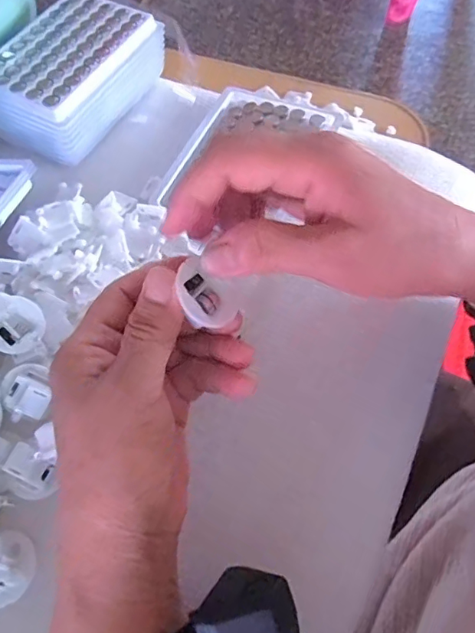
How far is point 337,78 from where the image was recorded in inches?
58.83

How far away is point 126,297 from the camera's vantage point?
227mm

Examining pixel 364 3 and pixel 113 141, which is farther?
pixel 364 3

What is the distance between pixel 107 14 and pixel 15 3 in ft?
0.297

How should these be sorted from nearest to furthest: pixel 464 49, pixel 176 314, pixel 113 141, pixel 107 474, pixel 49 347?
pixel 107 474 < pixel 176 314 < pixel 49 347 < pixel 113 141 < pixel 464 49

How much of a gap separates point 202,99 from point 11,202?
17.1 centimetres

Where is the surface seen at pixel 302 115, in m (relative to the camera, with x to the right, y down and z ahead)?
(0.047, -0.148, 0.362)

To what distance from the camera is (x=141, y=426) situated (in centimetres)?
18.8

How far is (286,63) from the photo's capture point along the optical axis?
1526 millimetres

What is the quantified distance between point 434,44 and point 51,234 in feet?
5.239

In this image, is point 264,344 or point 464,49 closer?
point 264,344

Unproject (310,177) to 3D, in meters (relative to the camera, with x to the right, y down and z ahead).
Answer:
(0.029, -0.055, 0.195)

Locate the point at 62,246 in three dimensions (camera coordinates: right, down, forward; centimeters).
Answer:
(-11.2, -4.5, 31.0)

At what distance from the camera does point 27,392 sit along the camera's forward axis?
259 mm

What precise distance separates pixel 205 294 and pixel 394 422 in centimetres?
14.8

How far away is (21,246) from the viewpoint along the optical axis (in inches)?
12.10

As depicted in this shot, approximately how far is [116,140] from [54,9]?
12.2cm

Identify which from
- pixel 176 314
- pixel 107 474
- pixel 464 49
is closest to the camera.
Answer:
pixel 107 474

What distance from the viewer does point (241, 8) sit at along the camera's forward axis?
162.3 cm

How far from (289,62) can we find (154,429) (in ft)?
5.237

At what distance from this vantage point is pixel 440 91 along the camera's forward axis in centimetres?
142.4

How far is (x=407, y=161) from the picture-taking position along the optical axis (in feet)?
1.156

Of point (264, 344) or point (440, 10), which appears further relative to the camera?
point (440, 10)
